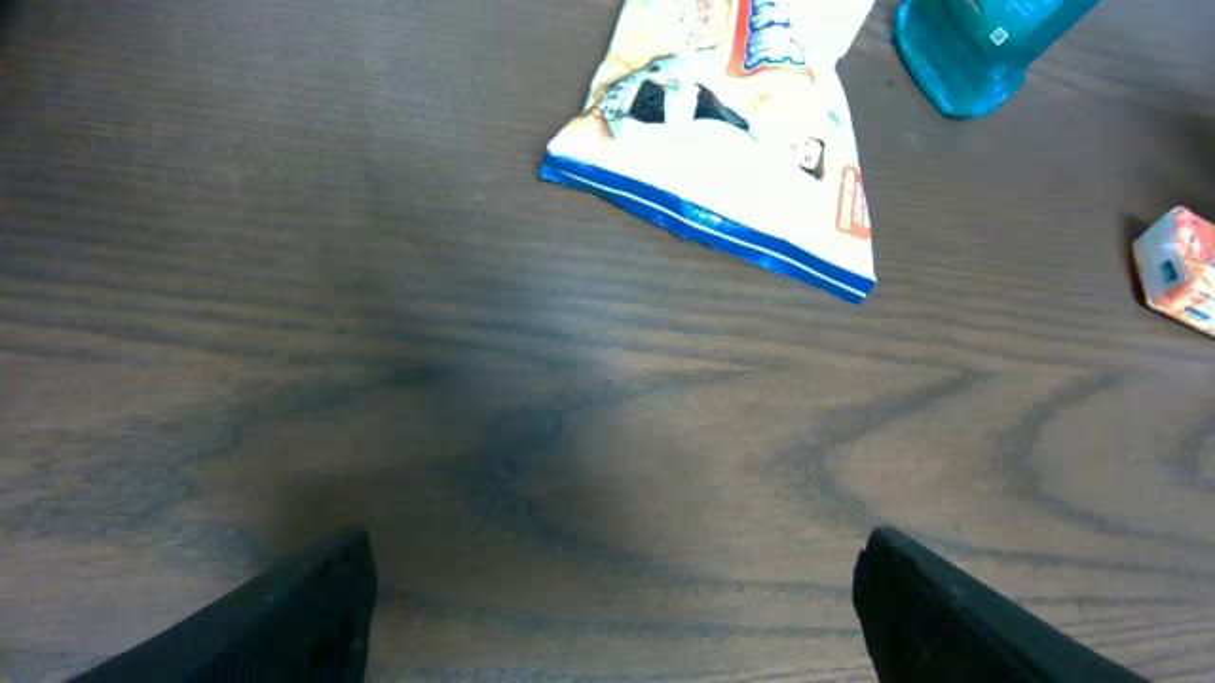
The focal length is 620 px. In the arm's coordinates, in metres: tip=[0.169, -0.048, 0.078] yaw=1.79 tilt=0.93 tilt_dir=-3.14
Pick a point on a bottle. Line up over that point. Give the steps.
Bottle: pixel (969, 40)
Where the gripper would land: (515, 593)
Offset right in the picture ≈ 0.199 m
Offset up in the picture ≈ 0.258 m
Picture right, in the arm's axes = (cos(yaw), sin(yaw)) = (cos(1.79), sin(1.79)) = (-0.217, 0.976)
Picture up, in the arm's axes = (-sin(yaw), cos(yaw)) = (-0.976, -0.217)
Move = offset right × picture right + offset up × picture up = 0.199 × (-0.217, 0.976) + 0.258 × (-0.976, -0.217) = (-0.295, 0.138) m
New position = tip + move = (0.169, -0.048) + (-0.295, 0.138) = (-0.126, 0.090) m
Distance to move = √((-0.295)² + 0.138²) = 0.326 m
Lined up to begin with (within 0.02 m)? 0.326 ≥ 0.02, so no
